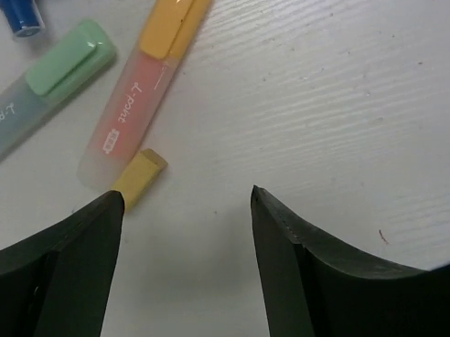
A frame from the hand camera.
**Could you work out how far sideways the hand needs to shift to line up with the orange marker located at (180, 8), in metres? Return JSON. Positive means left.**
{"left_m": 0.003}

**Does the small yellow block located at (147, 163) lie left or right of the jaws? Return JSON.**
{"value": "left"}

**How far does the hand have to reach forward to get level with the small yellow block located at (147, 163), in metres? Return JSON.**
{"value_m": 0.026}

